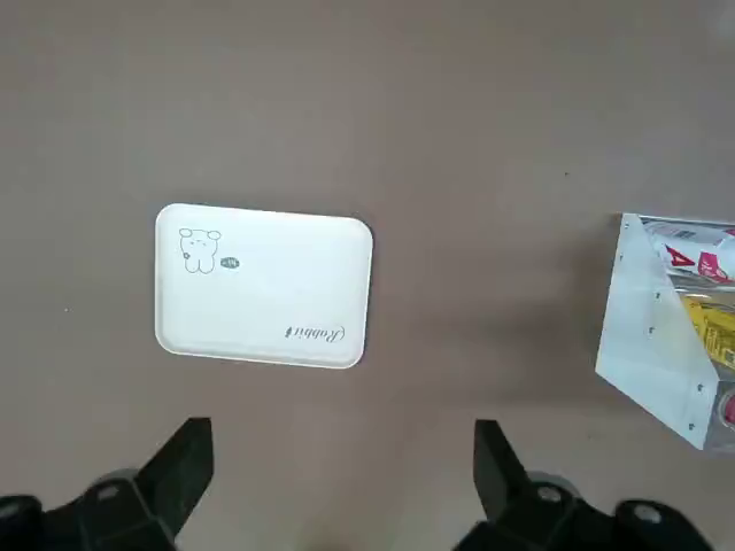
The camera is separated from pixel (213, 83) by 60.3 cm.
The camera sees pixel (70, 521) at a depth of 9.6 cm.
Pixel (213, 83) and pixel (200, 470) sit about 59.6 cm from each other.
The camera is separated from pixel (64, 472) by 70.5 cm.
The depth at pixel (221, 202) is 63.0 cm.
Measured from the camera, pixel (200, 470) is 13.2 cm away.
